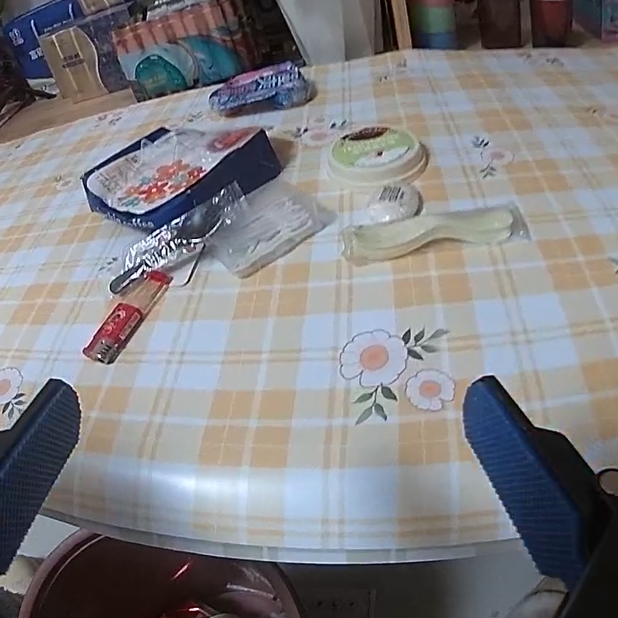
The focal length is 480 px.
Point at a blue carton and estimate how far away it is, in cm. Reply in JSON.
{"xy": [23, 30], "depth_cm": 93.7}
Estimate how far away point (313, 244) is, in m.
0.352
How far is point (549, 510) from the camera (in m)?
0.066
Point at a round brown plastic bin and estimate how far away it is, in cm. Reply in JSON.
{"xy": [97, 596], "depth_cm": 37.5}
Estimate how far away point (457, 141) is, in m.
0.414
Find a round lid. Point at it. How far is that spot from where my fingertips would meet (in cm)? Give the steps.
Where the fingertips would meet: at (277, 383), depth ~ 12.9 cm
Round lid: at (370, 157), depth ~ 38.9 cm
Forward = object depth - fingertip depth = 38.9 - 12.9 = 26.0 cm
Right of the fingertips ~ 7.9 cm
Down from the fingertips ~ -11.4 cm
Total distance = sqrt(forward**2 + right**2 + down**2) = sqrt(26.0**2 + 7.9**2 + (-11.4)**2) = 29.5 cm
